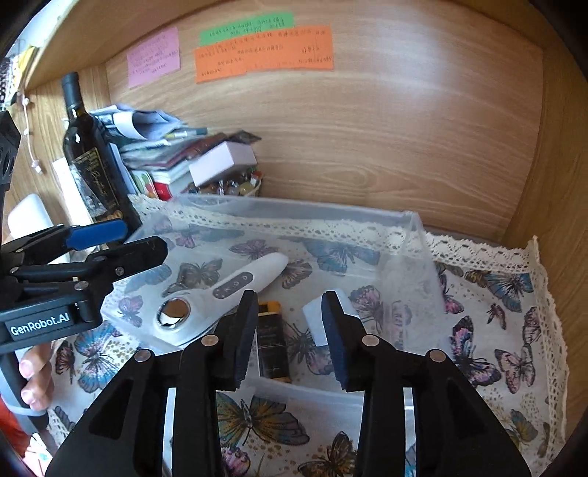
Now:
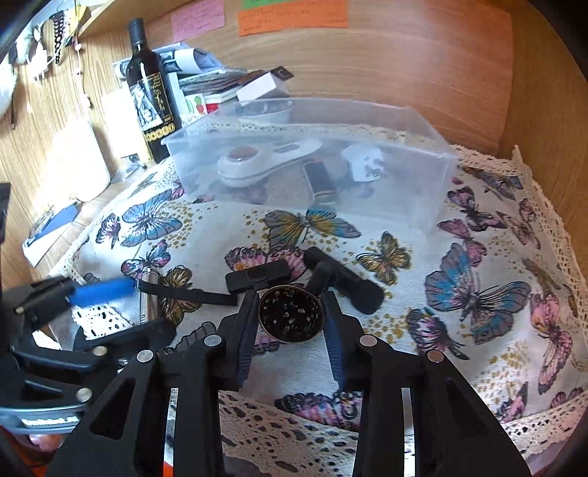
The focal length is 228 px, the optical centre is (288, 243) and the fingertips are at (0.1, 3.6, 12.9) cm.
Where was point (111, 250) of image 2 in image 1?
[71, 386]
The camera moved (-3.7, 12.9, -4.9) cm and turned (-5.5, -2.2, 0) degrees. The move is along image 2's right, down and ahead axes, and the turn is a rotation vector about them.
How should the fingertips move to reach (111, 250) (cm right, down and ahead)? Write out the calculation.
Same point in image 1: (71, 386)
Lens distortion: too large to triangulate
Depth ≈ 18.3 cm
Right of the camera ≈ -18.3 cm
Down from the camera ≈ 0.7 cm
Offset = (right, down, depth) − fingertips = (-18.3, 0.7, 18.3) − (0.1, 3.6, 12.9) = (-18.4, -2.9, 5.4) cm
Between the fingers? no
